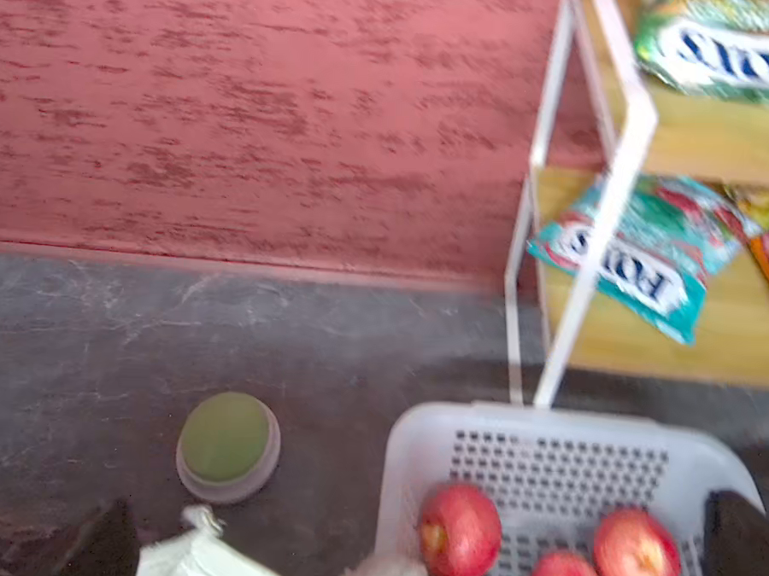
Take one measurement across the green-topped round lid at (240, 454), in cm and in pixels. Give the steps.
Actual size ≈ 8.5 cm
Endpoints: (183, 426), (273, 471)
Size in pixels = √((273 − 183)² + (471 − 426)²) = 101 px
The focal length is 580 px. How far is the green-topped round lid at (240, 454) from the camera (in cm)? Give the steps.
Depth = focal length × actual size ÷ size in pixels = 580 × 8.5 ÷ 101 = 48.8 cm
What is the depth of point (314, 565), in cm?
44.9
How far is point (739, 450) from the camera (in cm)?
53.8
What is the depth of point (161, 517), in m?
0.465
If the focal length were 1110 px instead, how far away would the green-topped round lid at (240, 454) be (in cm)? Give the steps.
Depth = focal length × actual size ÷ size in pixels = 1110 × 8.5 ÷ 101 = 93.4 cm
